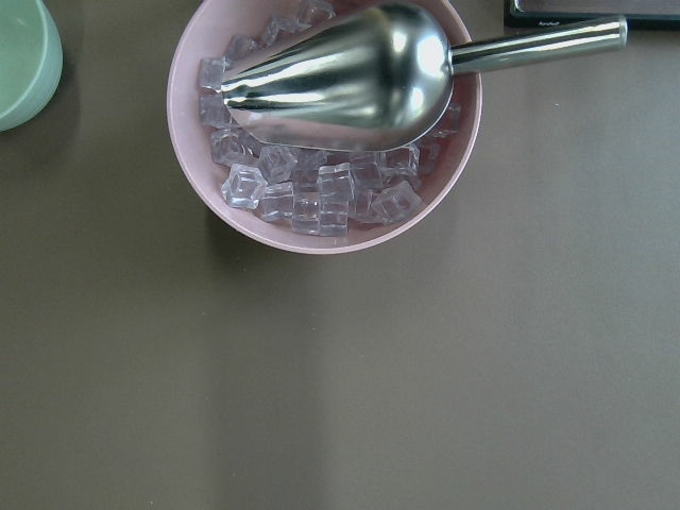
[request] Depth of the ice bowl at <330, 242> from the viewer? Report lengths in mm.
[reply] 323
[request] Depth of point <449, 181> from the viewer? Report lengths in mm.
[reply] 300
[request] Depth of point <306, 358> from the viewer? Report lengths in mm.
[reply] 395
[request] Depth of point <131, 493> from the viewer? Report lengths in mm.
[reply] 396
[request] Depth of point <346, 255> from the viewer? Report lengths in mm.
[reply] 397
